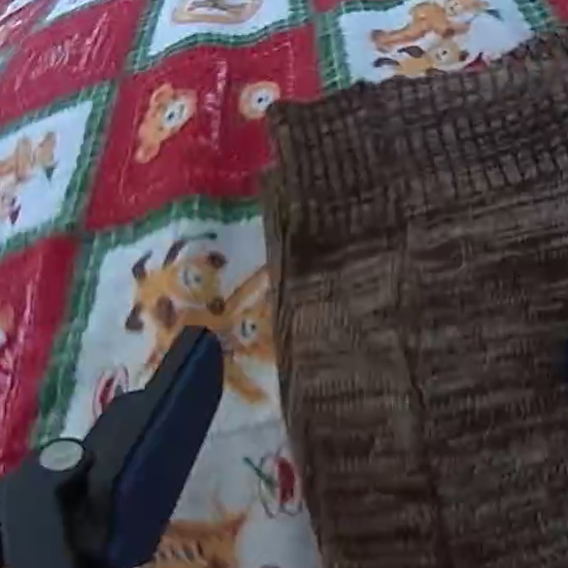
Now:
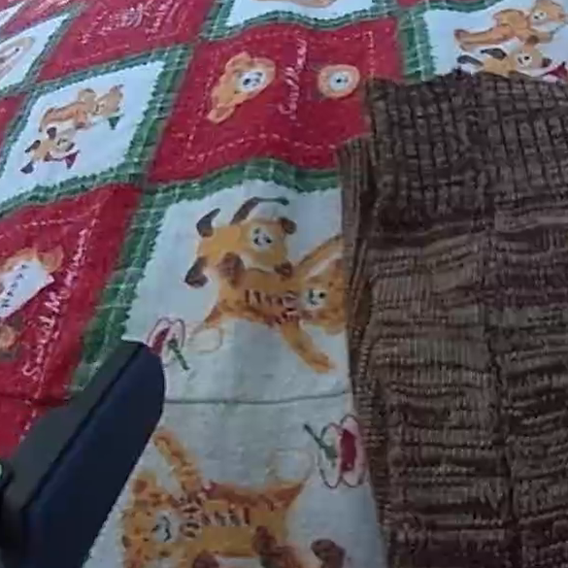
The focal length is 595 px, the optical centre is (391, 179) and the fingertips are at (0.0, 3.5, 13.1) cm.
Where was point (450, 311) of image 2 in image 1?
[368, 336]
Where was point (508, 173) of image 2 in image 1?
[418, 184]
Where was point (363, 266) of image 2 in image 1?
[287, 295]
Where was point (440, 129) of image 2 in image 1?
[347, 145]
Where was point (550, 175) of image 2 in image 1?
[460, 183]
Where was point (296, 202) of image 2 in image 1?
[224, 234]
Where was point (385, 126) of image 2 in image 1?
[291, 150]
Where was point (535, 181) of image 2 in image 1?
[445, 190]
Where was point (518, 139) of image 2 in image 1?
[426, 147]
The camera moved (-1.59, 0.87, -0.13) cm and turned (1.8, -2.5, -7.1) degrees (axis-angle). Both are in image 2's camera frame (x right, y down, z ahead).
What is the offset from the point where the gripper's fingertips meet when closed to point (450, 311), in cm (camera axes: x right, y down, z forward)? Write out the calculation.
Same point in image 1: (368, 336)
Lens distortion: small
With the camera's turn undone = (368, 336) rotated by (-1.8, 2.5, 7.1) degrees = (373, 353)
Shift in x = 373 - 450 = -77 px
Pixels from centre = 373 - 391 = -18 px
Depth = (focal length · move right - pixels from centre · move ahead) / shift = (595 · (-1.59) - (-18) · (-0.13)) / (-77) = (-946.05 - 2.34) / (-77) = -948.39 / (-77) = 12.3 cm
Right of the camera = (x - centre x) · depth / focal length = (450 - 391) · 12.3 / 595 = 1.2 cm
Down from the camera = (y - centre y) · depth / focal length = (311 - 179) · 12.3 / 595 = 2.7 cm
Offset = (right, down, depth) - fingertips = (1.2, 2.7, 12.3) - (0.0, 3.5, 13.1) = (1.2, -0.8, -0.8) cm
Between the fingers? yes
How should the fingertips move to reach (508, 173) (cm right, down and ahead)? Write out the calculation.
Same point in image 1: (418, 184)
Lens distortion: small
With the camera's turn undone = (418, 184) rotated by (-1.8, 2.5, 7.1) degrees = (442, 208)
Shift in x = 442 - 508 = -66 px
Pixels from centre = 442 - 391 = 51 px
Depth = (focal length · move right - pixels from centre · move ahead) / shift = (595 · (-1.59) - 51 · (-0.13)) / (-66) = (-946.05 - (-6.63)) / (-66) = -939.42 / (-66) = 14.2 cm
Right of the camera = (x - centre x) · depth / focal length = (508 - 391) · 14.2 / 595 = 2.8 cm
Down from the camera = (y - centre y) · depth / focal length = (173 - 179) · 14.2 / 595 = -0.1 cm
Offset = (right, down, depth) - fingertips = (2.8, -0.1, 14.2) - (0.0, 3.5, 13.1) = (2.8, -3.6, 1.1) cm
Between the fingers? no
